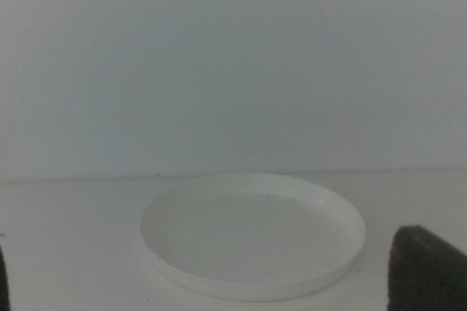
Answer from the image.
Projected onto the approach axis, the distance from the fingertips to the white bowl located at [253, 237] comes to 36.2 cm.
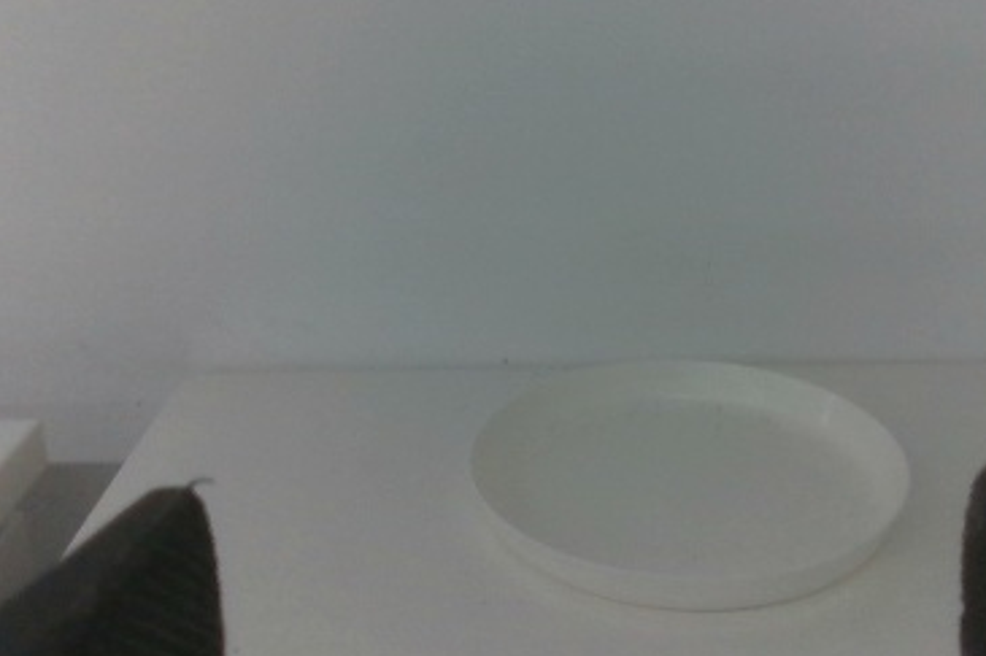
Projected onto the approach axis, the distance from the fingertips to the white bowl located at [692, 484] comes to 36.3 cm.
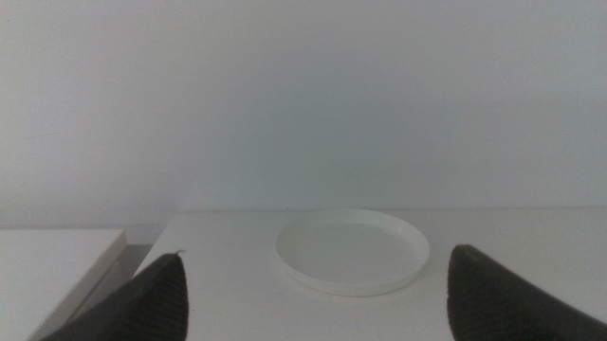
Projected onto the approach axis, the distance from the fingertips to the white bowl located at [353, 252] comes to 36.3 cm.
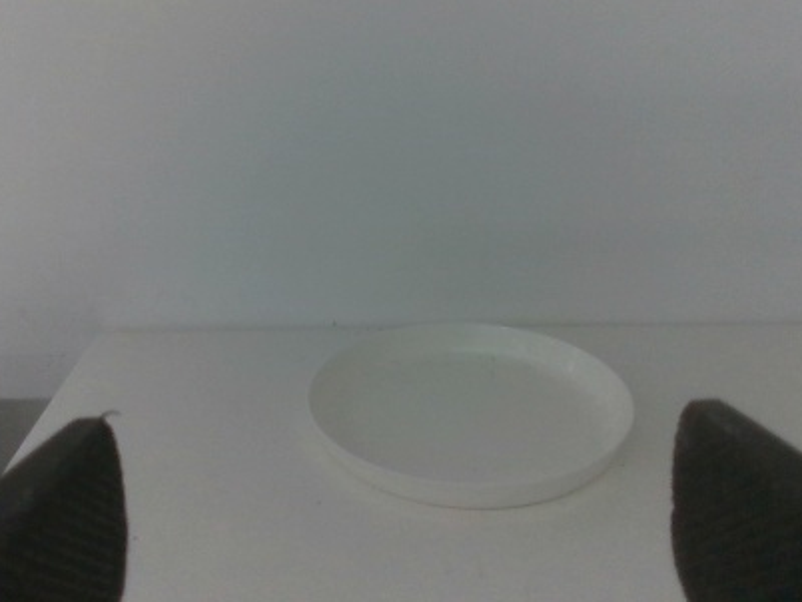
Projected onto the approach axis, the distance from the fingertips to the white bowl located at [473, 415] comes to 36.2 cm.
